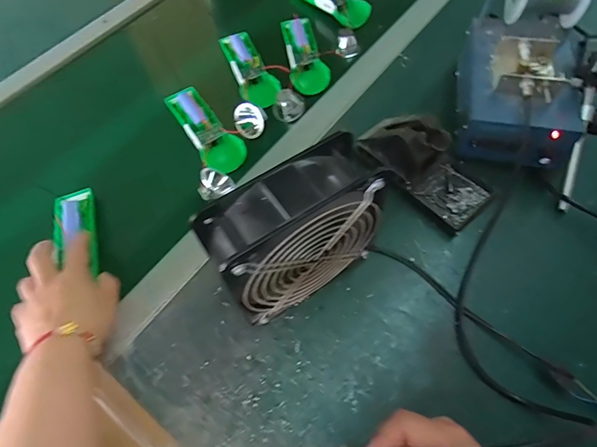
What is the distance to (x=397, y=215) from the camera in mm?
429

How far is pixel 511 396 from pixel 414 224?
18.2cm

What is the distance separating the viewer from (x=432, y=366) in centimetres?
35.6

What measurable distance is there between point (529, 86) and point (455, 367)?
281mm

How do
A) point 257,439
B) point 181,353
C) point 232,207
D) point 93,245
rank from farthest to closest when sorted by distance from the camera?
1. point 93,245
2. point 181,353
3. point 257,439
4. point 232,207

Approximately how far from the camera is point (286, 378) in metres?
0.357

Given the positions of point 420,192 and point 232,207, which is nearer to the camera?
point 232,207

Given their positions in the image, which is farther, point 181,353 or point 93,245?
point 93,245

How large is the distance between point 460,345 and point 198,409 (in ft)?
0.808

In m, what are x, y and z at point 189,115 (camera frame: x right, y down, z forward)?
(-0.137, -0.136, 0.492)

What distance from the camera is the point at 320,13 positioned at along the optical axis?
592 mm

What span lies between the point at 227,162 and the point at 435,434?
13.99 inches

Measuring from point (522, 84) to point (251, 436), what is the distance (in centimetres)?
42.0

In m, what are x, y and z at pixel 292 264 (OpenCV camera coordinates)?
(-0.004, 0.032, 0.309)

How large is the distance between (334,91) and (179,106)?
7.99 inches

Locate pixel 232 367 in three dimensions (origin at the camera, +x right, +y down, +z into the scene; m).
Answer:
(-0.062, 0.136, 0.366)

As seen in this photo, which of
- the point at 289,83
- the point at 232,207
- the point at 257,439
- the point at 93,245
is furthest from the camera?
the point at 289,83

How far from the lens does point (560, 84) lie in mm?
383

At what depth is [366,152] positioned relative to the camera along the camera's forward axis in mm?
453

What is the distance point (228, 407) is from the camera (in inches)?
13.71

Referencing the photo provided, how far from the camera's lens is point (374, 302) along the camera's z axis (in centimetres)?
39.0

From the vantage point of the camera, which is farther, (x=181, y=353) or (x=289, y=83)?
(x=289, y=83)

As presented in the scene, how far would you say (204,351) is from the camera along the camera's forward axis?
375 mm
